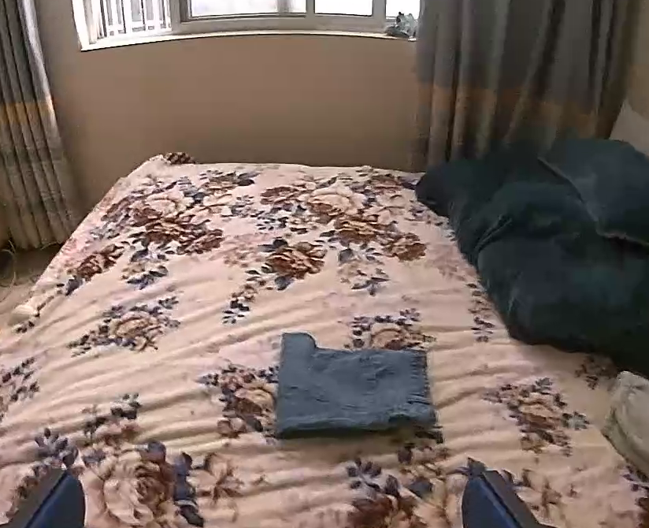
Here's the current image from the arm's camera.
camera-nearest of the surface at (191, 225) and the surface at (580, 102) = surface at (191, 225)
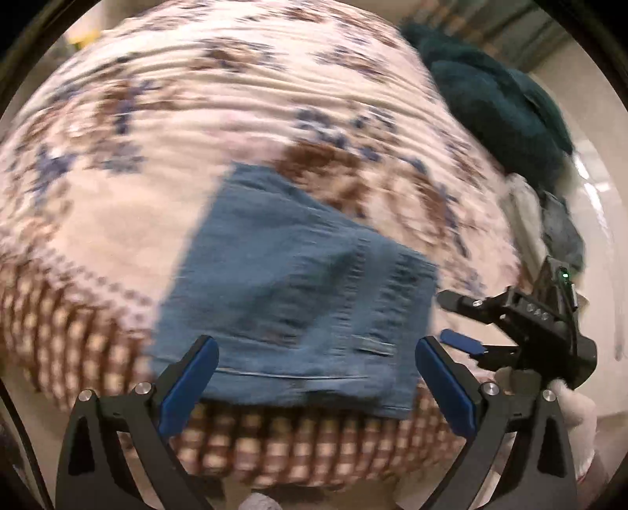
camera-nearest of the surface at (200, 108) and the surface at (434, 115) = surface at (200, 108)
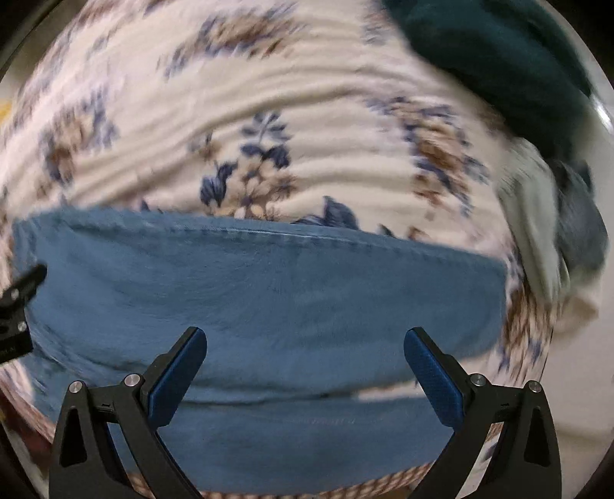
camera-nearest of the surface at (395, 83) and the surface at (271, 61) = surface at (271, 61)
